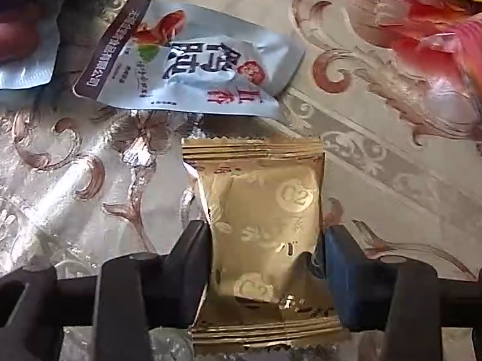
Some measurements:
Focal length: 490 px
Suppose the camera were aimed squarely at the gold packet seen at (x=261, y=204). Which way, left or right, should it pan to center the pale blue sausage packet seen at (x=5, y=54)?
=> Left
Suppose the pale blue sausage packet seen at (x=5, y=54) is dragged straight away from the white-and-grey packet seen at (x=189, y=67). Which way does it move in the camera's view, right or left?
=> Left
